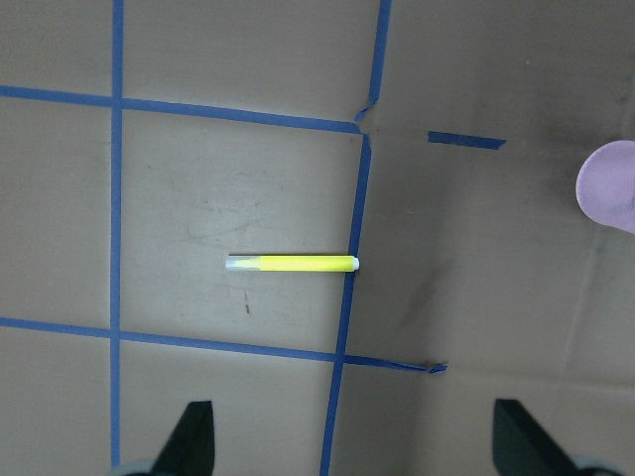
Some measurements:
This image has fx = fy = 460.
Operator: i need the depth for the point at (444, 325)
Report lengths in centimetres. Round it. Just the number.
Robot: 48
Operator: what is distance of the point at (614, 96) to the camera
Report lengths in centimetres. Round it. Just the number.
Robot: 43
Operator: For this image, determine the depth of the point at (438, 432). Report lengths in centimetres. Round it. Just the number.
Robot: 51
Operator: Tell me how far into the scene the point at (339, 120) sits, measured from the camera. Report lengths in centimetres. Round it. Just the number.
Robot: 44
Operator: What's the distance from my viewpoint to the point at (121, 118) (centimetres)? Round it. Just the number.
Robot: 44
